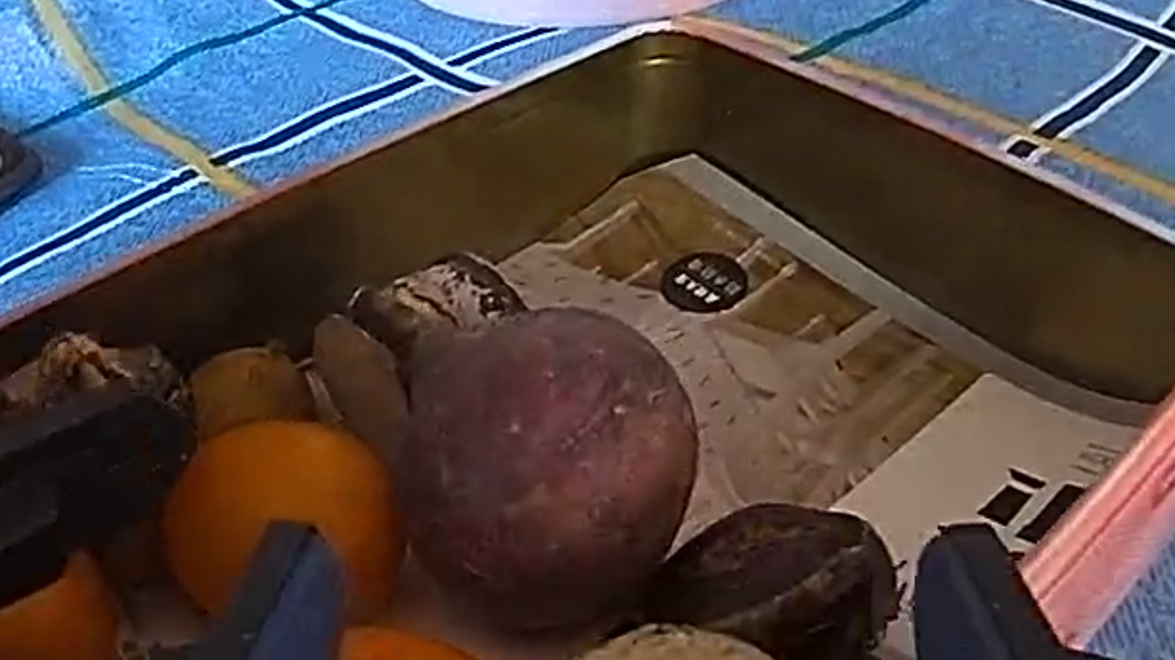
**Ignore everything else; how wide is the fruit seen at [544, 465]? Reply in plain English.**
My estimate is 0.044 m.

